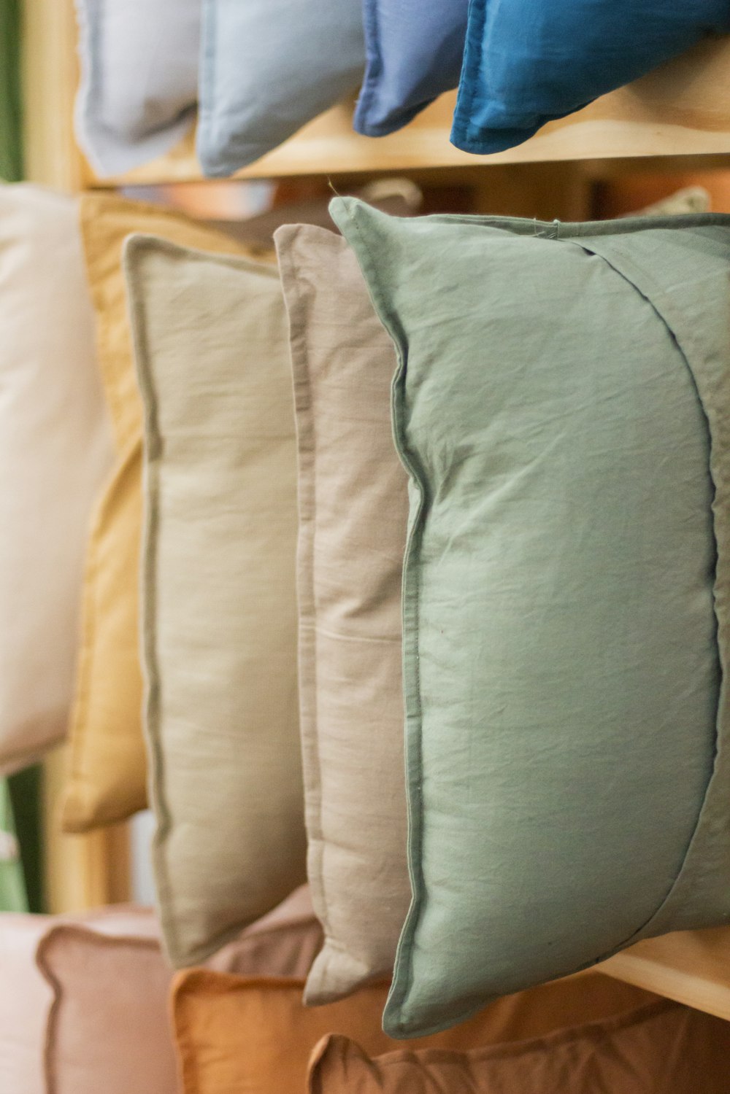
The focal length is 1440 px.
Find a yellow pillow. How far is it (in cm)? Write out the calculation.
Position in the image: (118, 535)
Edges: (101, 824), (136, 203)
Apparent size = √((136 − 101)² + (824 − 203)²) = 622 px
Physical size ≈ 45.2 cm
Distance = focal length × physical size / apparent size = 1440 × 45.2 / 622 = 104.6 cm
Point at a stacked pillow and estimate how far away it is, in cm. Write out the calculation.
Position in the image: (218, 586)
Edges: (207, 253), (223, 942)
Apparent size = √((223 − 207)² + (942 − 253)²) = 689 px
Physical size ≈ 44.8 cm
Distance = focal length × physical size / apparent size = 1440 × 44.8 / 689 = 93.6 cm
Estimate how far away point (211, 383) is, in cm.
93.1
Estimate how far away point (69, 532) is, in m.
1.090
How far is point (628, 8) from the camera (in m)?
0.726
